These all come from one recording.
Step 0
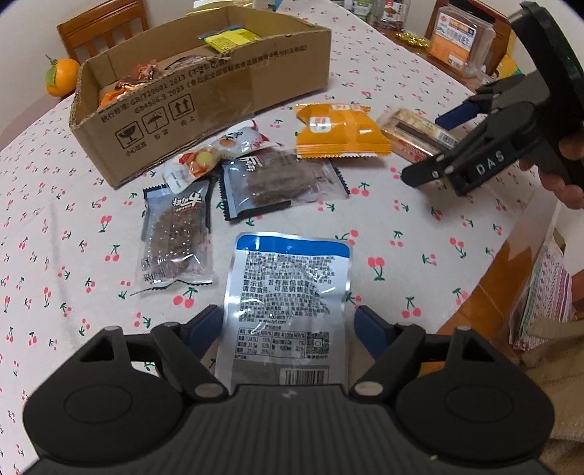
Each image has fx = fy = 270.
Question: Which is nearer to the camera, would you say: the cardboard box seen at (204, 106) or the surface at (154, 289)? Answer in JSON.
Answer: {"result": "surface at (154, 289)"}

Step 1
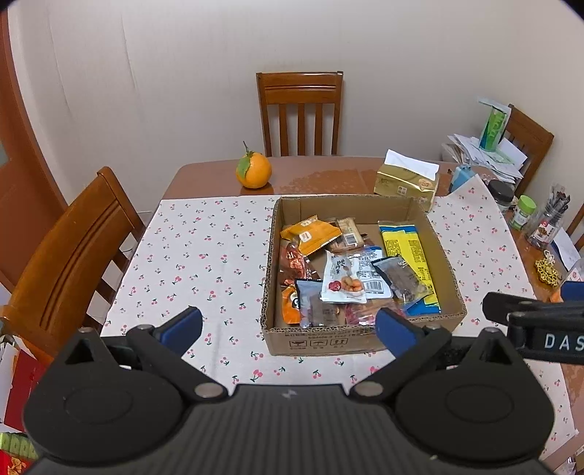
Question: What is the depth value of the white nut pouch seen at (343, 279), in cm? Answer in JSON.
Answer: {"result_cm": 35.3}

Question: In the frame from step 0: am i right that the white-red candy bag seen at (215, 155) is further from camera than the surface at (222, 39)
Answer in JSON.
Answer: {"result": false}

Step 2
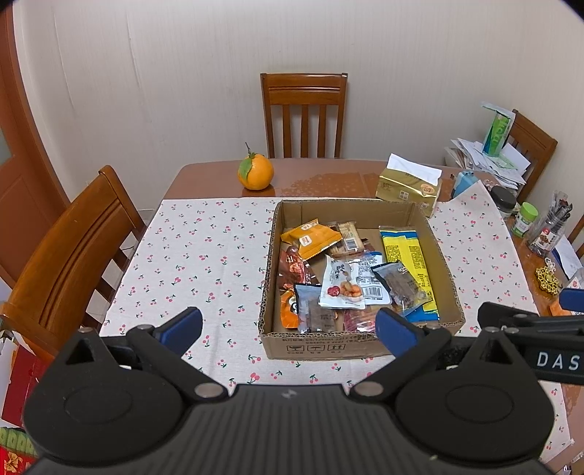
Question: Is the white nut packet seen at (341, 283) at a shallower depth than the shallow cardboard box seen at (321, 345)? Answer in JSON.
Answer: {"result": false}

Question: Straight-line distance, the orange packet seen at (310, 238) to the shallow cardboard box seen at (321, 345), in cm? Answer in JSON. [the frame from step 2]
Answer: {"result_cm": 16.6}

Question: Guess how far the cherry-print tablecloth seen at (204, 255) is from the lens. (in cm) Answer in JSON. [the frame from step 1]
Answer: {"result_cm": 45.6}

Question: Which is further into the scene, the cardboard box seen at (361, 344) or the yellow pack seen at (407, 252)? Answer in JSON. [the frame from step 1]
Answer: {"result": "yellow pack"}

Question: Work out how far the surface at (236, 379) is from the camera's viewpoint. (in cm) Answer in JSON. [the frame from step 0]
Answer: {"result_cm": 13.4}

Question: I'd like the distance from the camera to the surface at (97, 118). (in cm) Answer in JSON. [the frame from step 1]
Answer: {"result_cm": 111.7}

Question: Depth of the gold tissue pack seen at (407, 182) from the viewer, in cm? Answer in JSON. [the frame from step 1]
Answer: {"result_cm": 50.0}

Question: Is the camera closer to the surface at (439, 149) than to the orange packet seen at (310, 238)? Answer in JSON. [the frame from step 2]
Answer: {"result": false}

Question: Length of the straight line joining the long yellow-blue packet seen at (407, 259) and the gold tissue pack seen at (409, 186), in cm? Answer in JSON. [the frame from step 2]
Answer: {"result_cm": 18.4}

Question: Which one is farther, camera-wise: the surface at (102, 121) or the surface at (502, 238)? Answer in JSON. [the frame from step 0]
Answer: {"result": "surface at (502, 238)"}

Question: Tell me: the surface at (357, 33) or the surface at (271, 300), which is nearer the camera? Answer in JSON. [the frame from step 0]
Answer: {"result": "surface at (271, 300)"}

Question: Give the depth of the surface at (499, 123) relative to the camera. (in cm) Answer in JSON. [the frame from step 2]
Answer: {"result_cm": 84.2}

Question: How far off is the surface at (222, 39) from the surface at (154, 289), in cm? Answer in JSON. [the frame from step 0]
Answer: {"result_cm": 33.4}

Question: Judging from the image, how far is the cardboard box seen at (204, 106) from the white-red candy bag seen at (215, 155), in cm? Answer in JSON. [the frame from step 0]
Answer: {"result_cm": 5.0}

